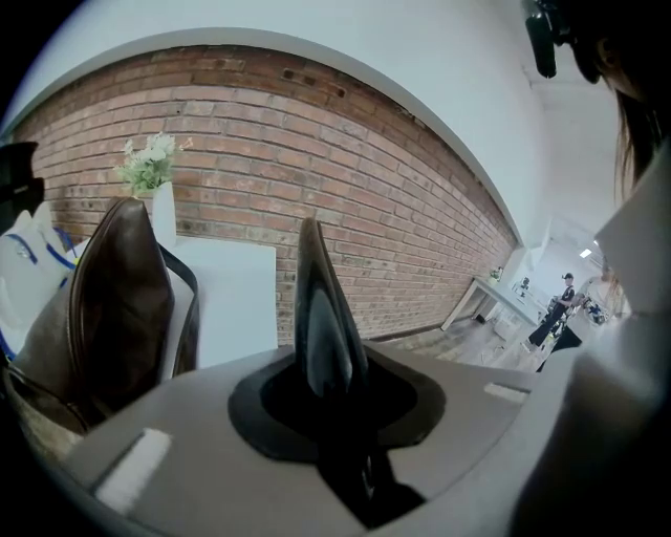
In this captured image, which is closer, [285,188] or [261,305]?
[261,305]

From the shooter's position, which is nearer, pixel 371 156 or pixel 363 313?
pixel 371 156

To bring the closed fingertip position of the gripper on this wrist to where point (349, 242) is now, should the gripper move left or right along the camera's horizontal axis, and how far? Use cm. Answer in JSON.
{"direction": "right", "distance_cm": 5.7}

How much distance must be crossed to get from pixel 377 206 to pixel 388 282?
0.468m

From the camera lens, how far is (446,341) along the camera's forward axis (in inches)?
57.06

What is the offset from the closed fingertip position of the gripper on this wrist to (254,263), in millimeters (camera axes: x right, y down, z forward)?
(-254, -57, 343)

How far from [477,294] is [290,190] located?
251.6 centimetres

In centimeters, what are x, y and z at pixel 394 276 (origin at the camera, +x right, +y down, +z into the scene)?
(35.5, 6.8, 90.5)

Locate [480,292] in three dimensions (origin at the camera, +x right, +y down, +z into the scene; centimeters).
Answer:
(204.9, 38.3, 174.8)

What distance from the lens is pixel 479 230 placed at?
101.4 cm

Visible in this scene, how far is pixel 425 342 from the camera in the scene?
4.504 feet

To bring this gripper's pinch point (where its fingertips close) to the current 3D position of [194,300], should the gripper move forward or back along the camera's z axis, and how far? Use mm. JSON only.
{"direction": "forward", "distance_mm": 118}

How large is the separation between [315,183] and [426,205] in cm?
57.9

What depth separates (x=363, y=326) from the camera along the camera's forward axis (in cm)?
106.7

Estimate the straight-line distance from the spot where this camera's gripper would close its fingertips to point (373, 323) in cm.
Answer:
108.1

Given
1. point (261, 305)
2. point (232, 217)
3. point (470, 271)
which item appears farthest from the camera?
point (470, 271)

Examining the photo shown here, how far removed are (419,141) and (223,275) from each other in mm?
899

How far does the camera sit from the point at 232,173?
423 millimetres

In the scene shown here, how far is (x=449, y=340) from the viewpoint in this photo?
58.09 inches

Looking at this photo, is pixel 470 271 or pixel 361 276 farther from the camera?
pixel 470 271

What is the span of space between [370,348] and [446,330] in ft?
7.089

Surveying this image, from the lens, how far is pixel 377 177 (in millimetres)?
587

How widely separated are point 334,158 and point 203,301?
0.579 meters

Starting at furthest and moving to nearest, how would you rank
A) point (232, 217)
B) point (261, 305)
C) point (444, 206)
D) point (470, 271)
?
point (470, 271), point (444, 206), point (232, 217), point (261, 305)

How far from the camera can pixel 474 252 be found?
1131 millimetres

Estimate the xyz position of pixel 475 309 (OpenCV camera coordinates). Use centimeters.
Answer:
(229.9, 73.9, 204.0)

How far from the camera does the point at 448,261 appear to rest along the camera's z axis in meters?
1.037
